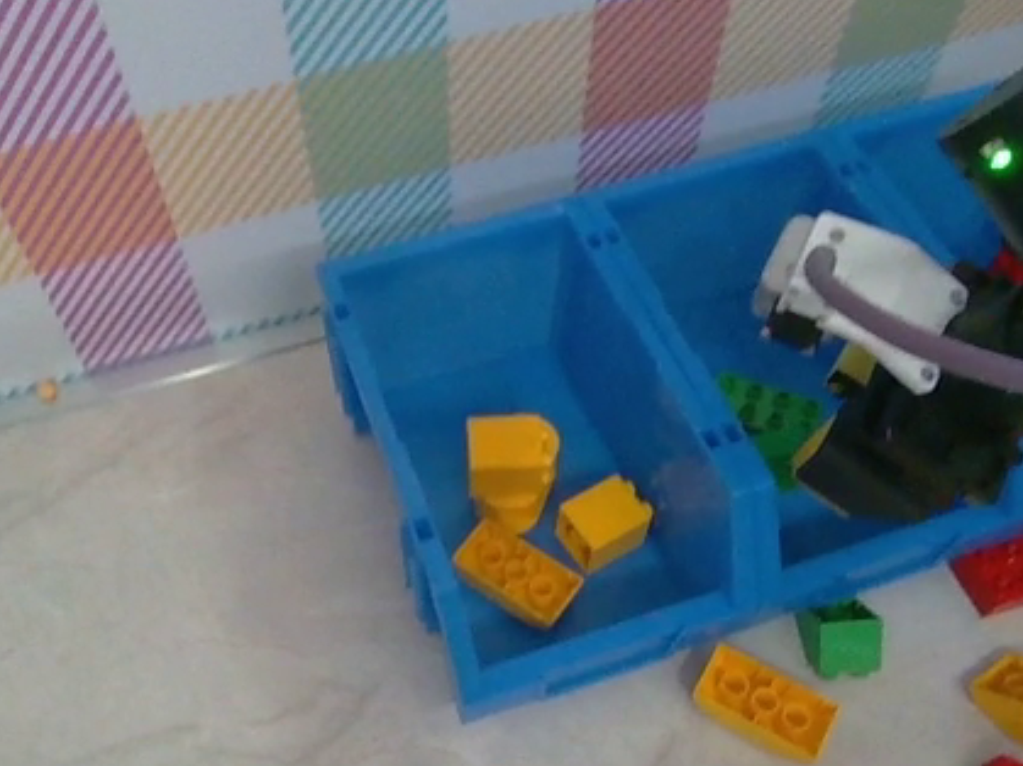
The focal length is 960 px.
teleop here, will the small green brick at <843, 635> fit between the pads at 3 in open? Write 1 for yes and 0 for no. 1
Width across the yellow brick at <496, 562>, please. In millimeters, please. About 38 mm.
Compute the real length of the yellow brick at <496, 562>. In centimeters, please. Around 6 cm, longest side.
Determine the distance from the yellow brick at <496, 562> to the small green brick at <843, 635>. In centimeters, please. The distance is about 18 cm.
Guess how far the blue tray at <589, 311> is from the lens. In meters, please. The blue tray at <589, 311> sits about 0.53 m away.
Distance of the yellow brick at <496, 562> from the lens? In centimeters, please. Estimated at 52 cm.
